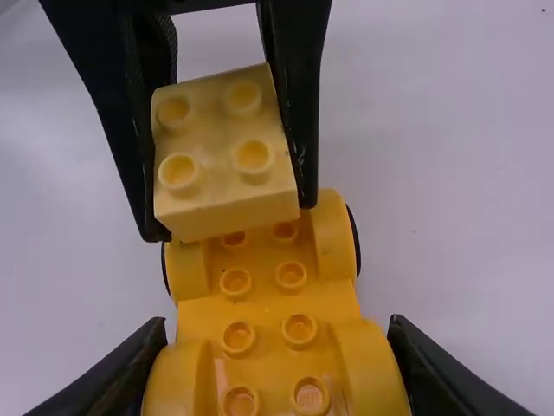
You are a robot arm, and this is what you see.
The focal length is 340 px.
How far off is the square yellow plastic block at (x=223, y=181) from whoever took this picture?
roughly 7.9 centimeters

Judging by the image, how wide do you think the square yellow plastic block at (x=223, y=181) is?
roughly 3.1 centimeters

